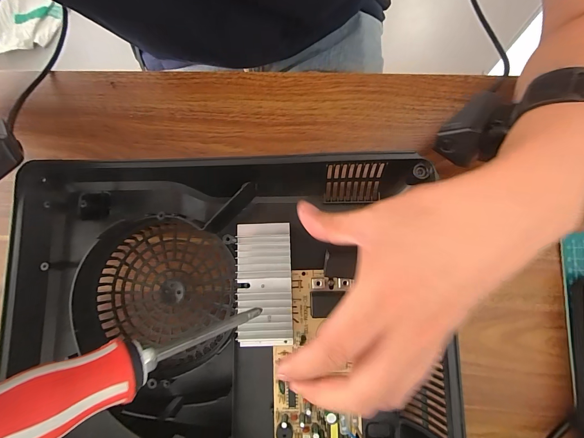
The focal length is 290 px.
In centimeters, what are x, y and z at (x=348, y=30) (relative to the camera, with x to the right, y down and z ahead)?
(7.4, -24.9, 37.7)

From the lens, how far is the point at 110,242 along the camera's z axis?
0.240m

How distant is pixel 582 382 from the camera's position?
0.232 metres

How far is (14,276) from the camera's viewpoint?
0.736ft

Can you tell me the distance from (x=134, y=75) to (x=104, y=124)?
5.9 cm

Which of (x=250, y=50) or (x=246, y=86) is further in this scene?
(x=250, y=50)

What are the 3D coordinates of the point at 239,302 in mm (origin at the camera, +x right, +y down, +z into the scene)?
(-43, 69, 235)

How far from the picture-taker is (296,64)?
1.266 feet

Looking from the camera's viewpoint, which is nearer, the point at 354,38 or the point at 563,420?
the point at 563,420

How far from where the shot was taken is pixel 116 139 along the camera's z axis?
11.31 inches

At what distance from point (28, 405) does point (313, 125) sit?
0.873 ft

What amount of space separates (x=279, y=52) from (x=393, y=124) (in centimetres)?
17.8

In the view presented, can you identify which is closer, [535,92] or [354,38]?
[535,92]

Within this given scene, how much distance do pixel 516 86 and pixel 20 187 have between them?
0.432 metres

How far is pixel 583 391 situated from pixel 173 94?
0.448 meters

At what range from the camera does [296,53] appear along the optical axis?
372 millimetres

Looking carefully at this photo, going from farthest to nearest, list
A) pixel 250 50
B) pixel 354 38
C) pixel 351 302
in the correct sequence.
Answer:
1. pixel 354 38
2. pixel 250 50
3. pixel 351 302

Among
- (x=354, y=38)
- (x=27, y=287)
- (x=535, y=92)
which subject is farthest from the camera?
(x=354, y=38)

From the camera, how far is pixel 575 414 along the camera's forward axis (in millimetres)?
232

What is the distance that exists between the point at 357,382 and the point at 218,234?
0.158m

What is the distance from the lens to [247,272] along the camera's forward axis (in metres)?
0.238

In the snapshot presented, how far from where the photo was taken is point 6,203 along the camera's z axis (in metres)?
0.286

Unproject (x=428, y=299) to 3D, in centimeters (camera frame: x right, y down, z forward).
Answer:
(6.6, 3.9, 13.8)
